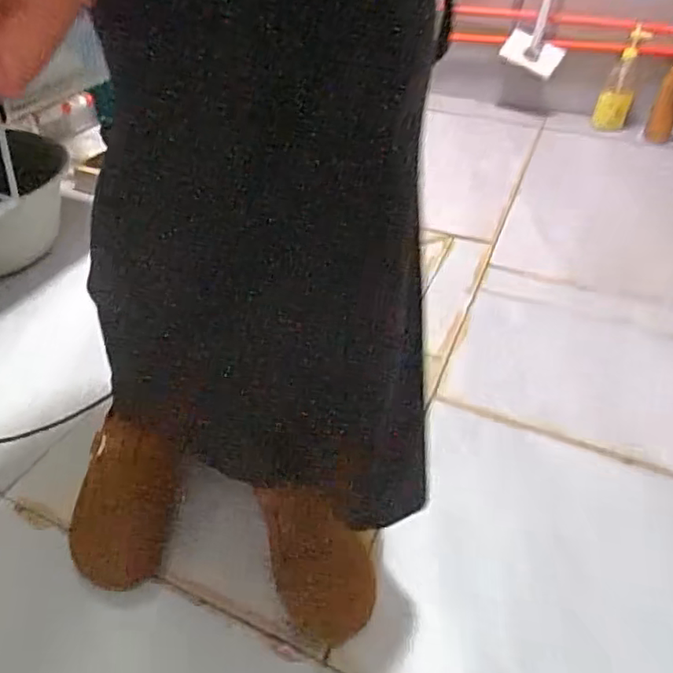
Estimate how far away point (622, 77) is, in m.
1.483
